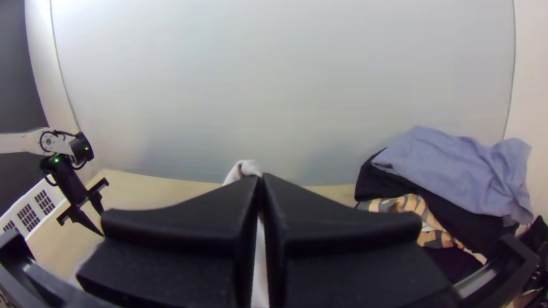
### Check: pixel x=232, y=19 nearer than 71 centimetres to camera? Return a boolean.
true

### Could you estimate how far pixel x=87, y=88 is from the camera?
72.7 centimetres

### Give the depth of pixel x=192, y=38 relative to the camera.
53.9 centimetres

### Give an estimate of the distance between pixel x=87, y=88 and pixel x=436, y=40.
128.3 centimetres

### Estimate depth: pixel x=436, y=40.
41.3 centimetres

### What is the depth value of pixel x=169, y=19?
51.8 centimetres

